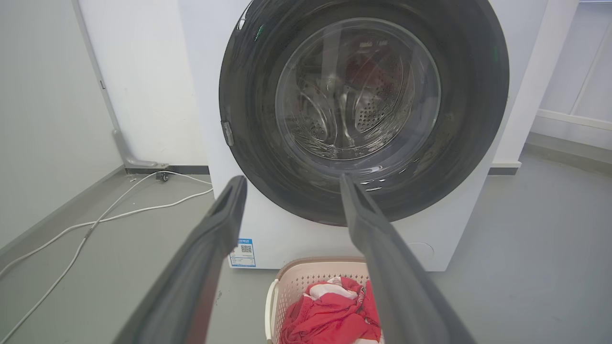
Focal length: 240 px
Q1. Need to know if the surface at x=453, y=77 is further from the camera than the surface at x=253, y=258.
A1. No

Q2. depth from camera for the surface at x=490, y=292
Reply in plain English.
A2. The depth is 60.8cm.

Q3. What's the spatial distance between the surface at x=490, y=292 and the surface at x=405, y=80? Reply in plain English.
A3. Approximately 61.7cm.

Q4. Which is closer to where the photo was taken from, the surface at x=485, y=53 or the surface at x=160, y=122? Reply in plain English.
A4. the surface at x=485, y=53

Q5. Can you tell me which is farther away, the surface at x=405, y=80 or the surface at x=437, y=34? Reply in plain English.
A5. the surface at x=405, y=80

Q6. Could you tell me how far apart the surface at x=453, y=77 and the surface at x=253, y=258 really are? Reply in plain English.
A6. Best guess: 61.3cm.

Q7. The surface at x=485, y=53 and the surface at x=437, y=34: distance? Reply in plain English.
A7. Approximately 7.8cm.

